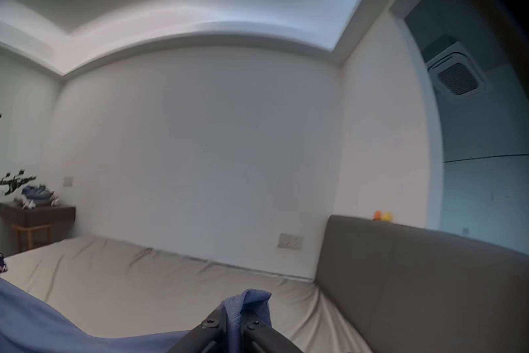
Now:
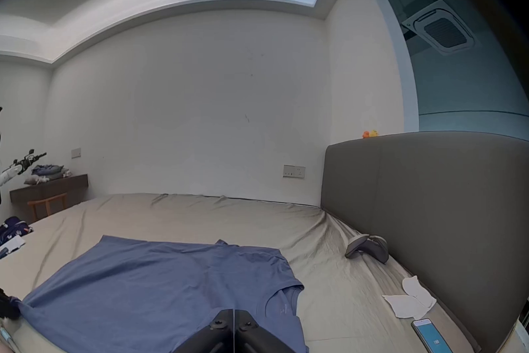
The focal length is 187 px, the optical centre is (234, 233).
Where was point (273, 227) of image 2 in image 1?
hidden
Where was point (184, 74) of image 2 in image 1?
[186, 118]
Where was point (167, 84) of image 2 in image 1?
[166, 126]
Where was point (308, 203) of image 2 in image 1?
[300, 275]
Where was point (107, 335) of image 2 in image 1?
out of view
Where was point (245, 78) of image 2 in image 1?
[249, 130]
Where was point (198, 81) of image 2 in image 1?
[199, 129]
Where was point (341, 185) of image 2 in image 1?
[341, 268]
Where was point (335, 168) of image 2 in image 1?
[336, 245]
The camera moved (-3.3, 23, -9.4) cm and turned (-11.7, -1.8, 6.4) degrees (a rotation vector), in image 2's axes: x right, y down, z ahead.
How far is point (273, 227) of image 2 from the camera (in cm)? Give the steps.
Same point in image 1: hidden, so can't triangulate
Depth by eye: about 84.4 cm
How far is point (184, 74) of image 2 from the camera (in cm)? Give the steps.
Same point in image 1: (186, 118)
Lens distortion: too large to triangulate
Depth by eye: about 111.6 cm
